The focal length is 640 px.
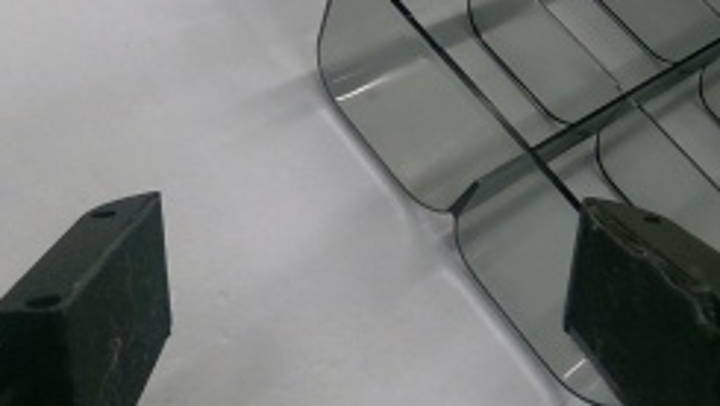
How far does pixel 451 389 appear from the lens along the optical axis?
0.150m

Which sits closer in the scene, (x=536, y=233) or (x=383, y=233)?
(x=536, y=233)

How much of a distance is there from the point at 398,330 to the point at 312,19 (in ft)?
0.332

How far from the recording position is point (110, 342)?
3.12 inches

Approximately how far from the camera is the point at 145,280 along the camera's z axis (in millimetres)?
92

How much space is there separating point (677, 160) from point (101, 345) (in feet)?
0.625

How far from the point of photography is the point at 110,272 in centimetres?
8.0

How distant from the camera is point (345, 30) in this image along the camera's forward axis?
6.47 inches

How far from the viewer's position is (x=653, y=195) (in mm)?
199

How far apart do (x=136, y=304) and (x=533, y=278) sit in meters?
0.094

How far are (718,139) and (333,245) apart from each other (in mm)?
143

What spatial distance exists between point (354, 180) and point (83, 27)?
0.085 meters

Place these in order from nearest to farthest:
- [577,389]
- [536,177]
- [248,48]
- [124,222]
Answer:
[124,222], [536,177], [577,389], [248,48]

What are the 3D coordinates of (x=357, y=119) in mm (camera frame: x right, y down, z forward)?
(-1, -23, 182)

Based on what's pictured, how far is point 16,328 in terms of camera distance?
0.068 m

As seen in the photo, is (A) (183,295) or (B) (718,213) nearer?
(A) (183,295)

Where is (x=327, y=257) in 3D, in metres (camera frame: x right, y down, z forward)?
(-0.008, 0.014, 0.159)

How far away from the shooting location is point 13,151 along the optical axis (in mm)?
151

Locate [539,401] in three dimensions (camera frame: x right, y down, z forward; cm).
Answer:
(4.4, 4.9, 15.5)

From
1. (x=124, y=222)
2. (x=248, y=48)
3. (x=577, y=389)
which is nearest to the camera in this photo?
(x=124, y=222)

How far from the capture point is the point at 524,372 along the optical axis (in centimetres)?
15.8

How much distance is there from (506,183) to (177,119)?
8.6 cm

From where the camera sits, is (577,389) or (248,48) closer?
(577,389)
